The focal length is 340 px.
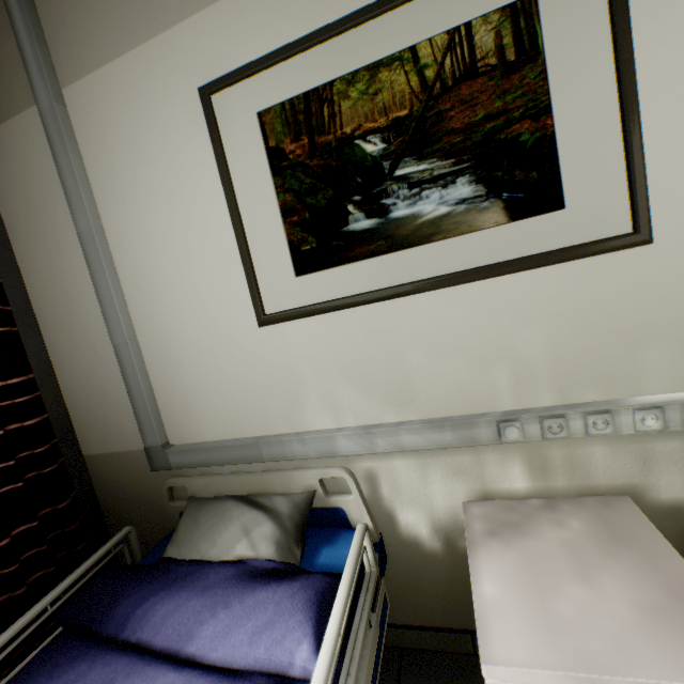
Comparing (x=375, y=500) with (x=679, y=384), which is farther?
(x=375, y=500)

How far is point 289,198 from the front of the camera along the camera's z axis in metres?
1.24

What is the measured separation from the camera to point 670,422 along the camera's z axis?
1.02m

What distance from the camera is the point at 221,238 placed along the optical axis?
1357 millimetres

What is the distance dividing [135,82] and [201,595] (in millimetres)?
1841

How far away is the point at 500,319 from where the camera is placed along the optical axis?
1138 mm

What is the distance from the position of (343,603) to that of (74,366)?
5.46ft

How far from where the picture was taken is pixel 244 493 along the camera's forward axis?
4.83 ft

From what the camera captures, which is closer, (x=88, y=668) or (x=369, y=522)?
(x=88, y=668)

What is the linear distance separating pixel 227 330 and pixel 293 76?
0.95 m

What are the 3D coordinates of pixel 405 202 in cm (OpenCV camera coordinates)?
(21, -47, 114)

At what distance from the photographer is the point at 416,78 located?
3.50ft

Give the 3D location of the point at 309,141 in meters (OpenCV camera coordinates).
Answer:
(-0.11, -0.70, 1.19)

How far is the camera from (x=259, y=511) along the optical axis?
126cm

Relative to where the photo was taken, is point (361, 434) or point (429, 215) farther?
point (361, 434)

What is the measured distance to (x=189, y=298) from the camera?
57.1 inches

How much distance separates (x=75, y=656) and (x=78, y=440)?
107cm

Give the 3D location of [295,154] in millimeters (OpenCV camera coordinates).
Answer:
(-164, -663, 1208)

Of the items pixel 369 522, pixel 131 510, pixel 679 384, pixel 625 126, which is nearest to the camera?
pixel 625 126

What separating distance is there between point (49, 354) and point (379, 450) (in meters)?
1.72

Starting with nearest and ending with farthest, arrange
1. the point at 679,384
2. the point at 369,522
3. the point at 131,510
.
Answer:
the point at 679,384 → the point at 369,522 → the point at 131,510

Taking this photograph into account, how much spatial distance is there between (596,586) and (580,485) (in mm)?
403

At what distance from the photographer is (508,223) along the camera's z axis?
1071mm
